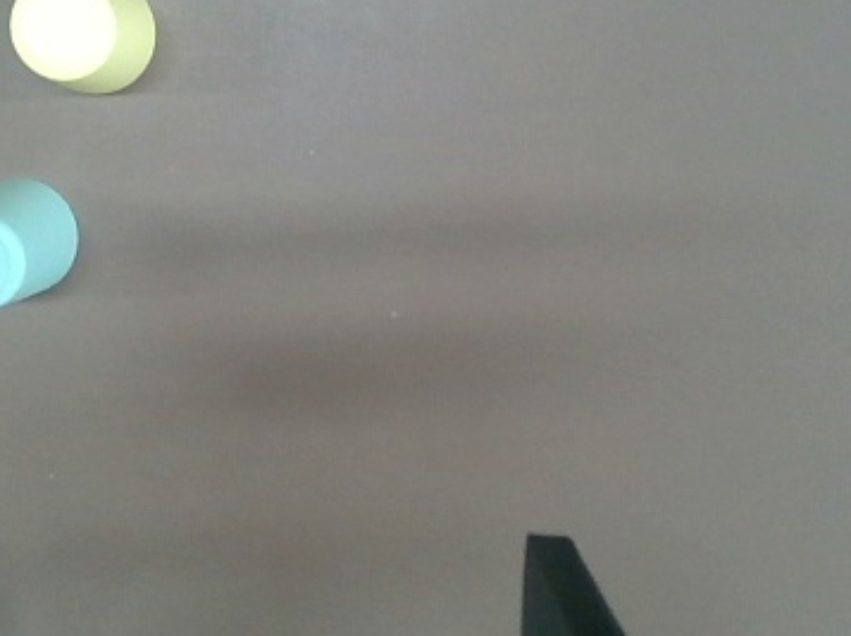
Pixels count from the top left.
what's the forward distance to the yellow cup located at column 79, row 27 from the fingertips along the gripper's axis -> Around 0.352m.
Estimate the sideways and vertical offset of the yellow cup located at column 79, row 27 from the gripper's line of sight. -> Left: 0.117m / up: 0.124m.
